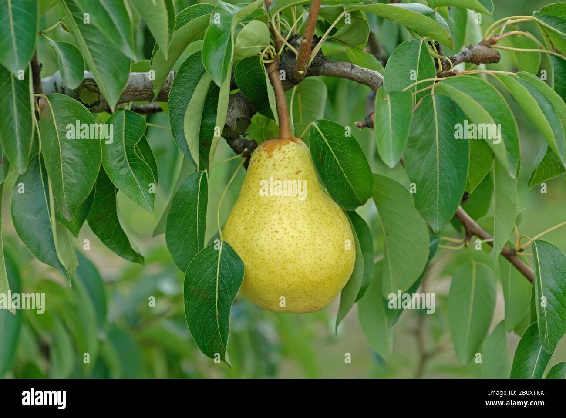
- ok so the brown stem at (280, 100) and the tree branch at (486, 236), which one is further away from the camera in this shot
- The tree branch
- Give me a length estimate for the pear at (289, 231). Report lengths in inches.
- 4.0 in
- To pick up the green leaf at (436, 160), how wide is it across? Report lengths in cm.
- 3.4 cm
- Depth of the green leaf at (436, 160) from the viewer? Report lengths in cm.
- 47.3 cm
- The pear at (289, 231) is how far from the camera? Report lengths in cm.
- 49.9 cm
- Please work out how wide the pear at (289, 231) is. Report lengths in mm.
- 71 mm
